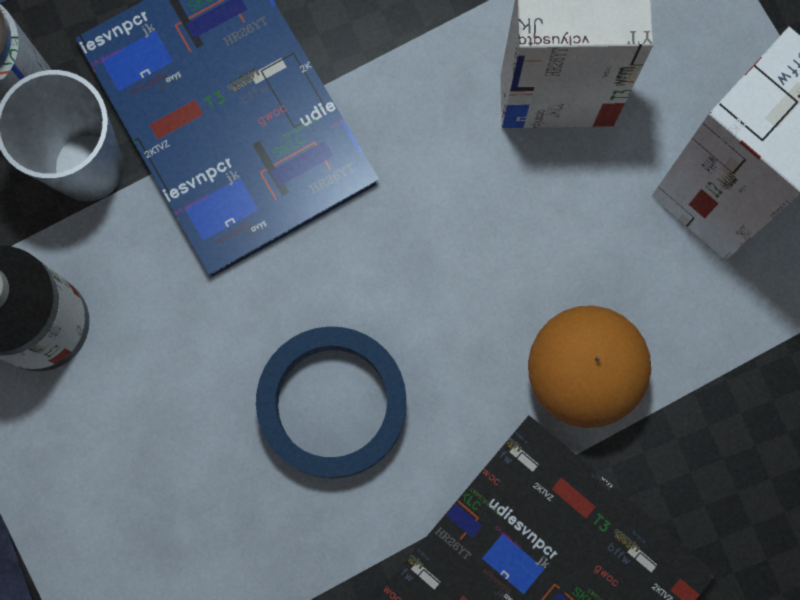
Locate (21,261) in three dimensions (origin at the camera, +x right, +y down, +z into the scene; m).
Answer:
(-0.238, -0.024, 0.873)

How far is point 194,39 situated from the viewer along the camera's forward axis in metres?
1.00

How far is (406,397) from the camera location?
94.3 centimetres

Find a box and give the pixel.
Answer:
(572,61)

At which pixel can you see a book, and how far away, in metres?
(227, 121), 0.989 metres

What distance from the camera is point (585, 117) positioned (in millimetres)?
976

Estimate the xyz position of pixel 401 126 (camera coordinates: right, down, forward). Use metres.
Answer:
(0.001, -0.125, 1.000)

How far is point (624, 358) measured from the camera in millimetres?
897

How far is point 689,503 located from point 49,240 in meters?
0.48

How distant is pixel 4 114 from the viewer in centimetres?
89.9

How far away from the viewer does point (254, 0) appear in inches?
39.55

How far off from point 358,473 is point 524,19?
1.078 ft

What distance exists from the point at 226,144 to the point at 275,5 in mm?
109

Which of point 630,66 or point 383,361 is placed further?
point 383,361

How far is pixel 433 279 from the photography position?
0.98m

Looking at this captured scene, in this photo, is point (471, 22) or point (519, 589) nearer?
point (519, 589)

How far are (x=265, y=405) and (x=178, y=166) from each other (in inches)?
7.22

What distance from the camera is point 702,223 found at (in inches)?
37.62

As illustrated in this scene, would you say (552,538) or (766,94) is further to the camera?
(552,538)
